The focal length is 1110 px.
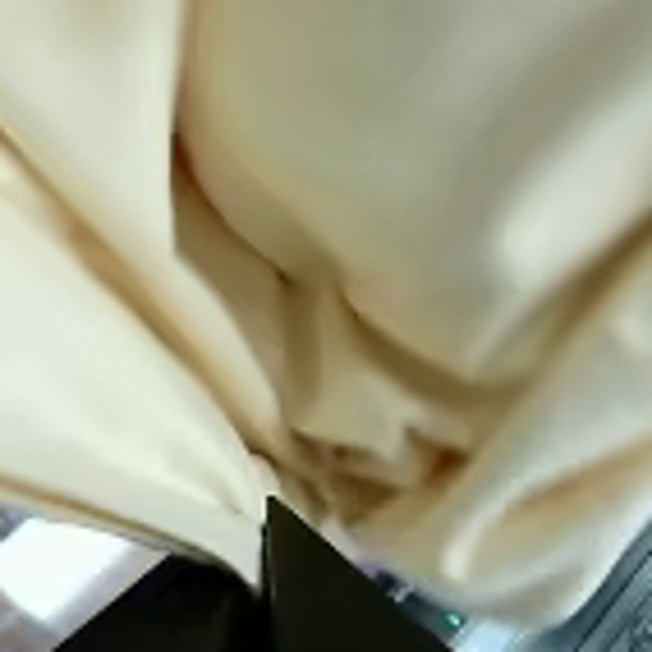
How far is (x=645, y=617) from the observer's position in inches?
20.32

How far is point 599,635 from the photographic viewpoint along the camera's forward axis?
1.668ft

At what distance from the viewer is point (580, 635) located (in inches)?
19.83

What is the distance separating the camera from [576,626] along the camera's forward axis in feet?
1.643

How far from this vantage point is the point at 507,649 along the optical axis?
0.456 metres
